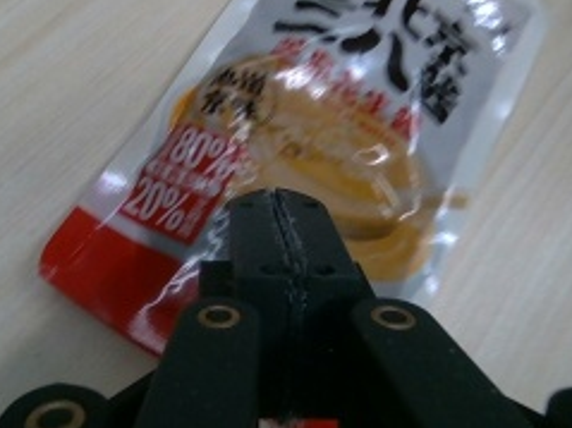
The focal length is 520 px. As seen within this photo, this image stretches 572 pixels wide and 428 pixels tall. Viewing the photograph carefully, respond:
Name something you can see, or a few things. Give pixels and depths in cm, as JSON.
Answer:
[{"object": "sauce pouch", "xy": [319, 142], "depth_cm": 13.7}]

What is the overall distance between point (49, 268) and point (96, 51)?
0.225 ft

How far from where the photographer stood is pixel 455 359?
65 mm

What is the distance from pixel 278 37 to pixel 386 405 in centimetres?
11.4

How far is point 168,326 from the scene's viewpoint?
0.414 ft

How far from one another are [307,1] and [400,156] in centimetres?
5.5

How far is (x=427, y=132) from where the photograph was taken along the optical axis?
15.0cm

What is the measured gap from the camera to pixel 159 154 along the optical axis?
0.440 feet

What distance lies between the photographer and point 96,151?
14.2cm

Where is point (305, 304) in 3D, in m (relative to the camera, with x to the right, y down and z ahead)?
(0.003, 0.013, 0.077)

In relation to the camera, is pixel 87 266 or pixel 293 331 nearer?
pixel 293 331

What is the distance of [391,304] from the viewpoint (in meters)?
0.076

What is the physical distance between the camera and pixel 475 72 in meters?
0.165

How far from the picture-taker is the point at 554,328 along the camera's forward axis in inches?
6.28

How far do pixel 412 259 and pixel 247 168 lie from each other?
5.2 centimetres

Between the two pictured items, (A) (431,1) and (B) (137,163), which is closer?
(B) (137,163)

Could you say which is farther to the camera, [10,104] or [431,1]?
[431,1]

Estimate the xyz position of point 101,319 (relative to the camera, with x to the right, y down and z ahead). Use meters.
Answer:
(-0.045, 0.026, 0.124)
